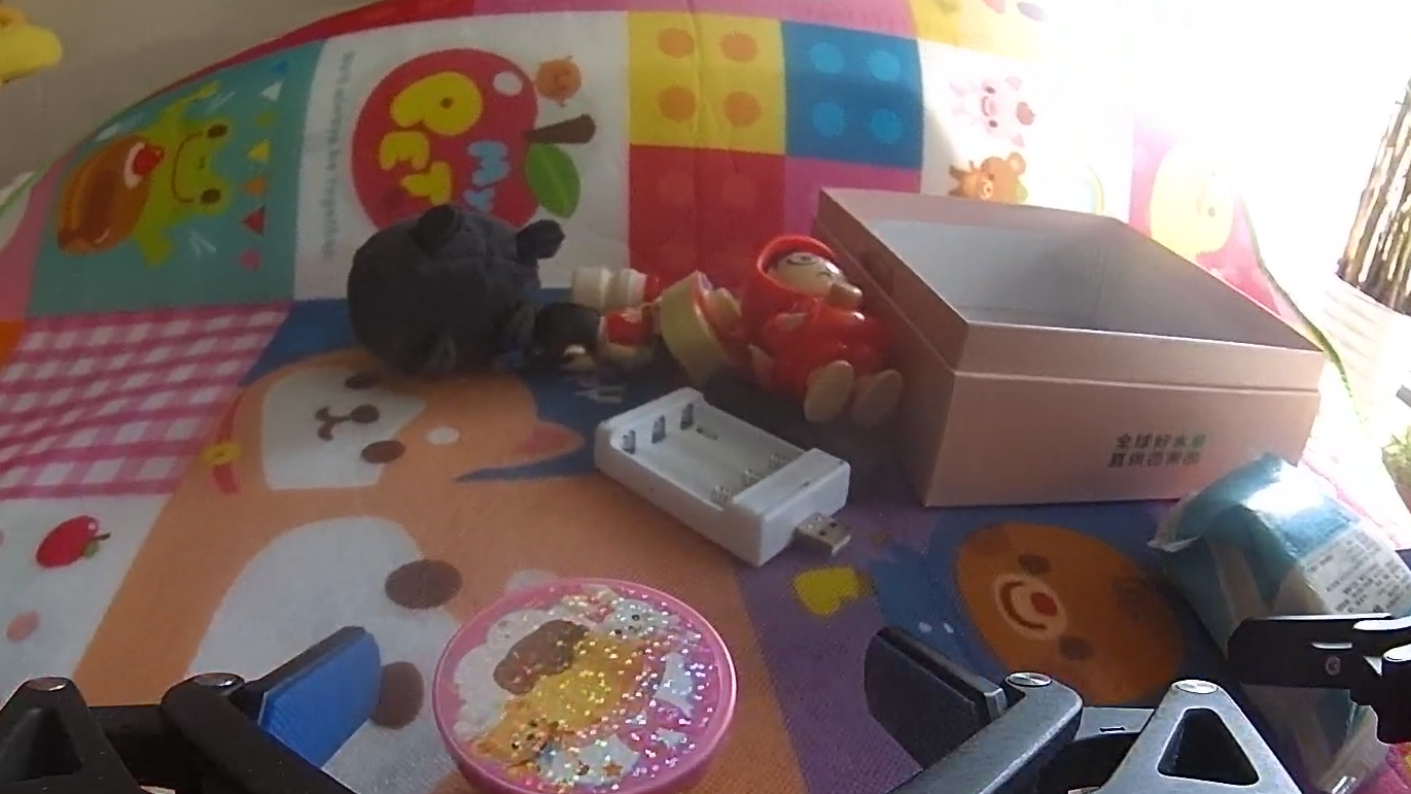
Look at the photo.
Operator: What would you say the width of the black plush at (441, 288) is?
Robot: Approximately 80 mm
Operator: What's the distance from my viewpoint to the black plush at (441, 288)?
Robot: Approximately 302 mm
